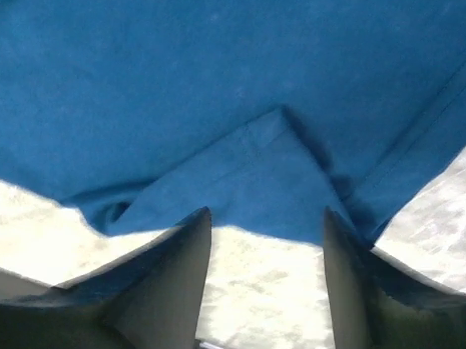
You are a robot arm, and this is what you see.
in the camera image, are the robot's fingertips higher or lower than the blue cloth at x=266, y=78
Lower.
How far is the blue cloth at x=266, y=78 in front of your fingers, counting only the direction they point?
About 0.055m.
